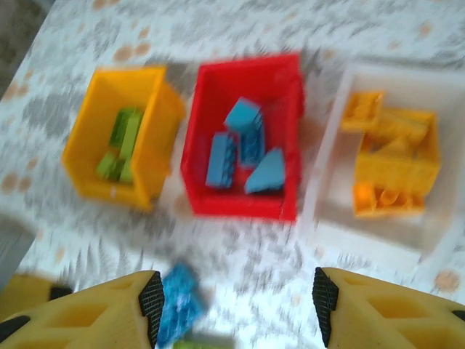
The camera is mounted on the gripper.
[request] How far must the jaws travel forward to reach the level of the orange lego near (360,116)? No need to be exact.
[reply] 20 cm
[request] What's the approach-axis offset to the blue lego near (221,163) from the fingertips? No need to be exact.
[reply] 24 cm
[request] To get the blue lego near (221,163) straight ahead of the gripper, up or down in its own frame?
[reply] down
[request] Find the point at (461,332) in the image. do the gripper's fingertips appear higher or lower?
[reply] higher
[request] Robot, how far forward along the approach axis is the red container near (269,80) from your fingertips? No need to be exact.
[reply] 28 cm
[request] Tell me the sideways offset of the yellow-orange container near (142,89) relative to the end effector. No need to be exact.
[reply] 13 cm to the left
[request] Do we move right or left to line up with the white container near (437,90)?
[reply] right
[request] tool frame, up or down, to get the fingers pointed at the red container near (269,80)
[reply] up
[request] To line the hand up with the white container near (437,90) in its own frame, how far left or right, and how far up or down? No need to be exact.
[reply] 19 cm to the right, 3 cm up
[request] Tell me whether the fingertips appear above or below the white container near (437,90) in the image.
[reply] below
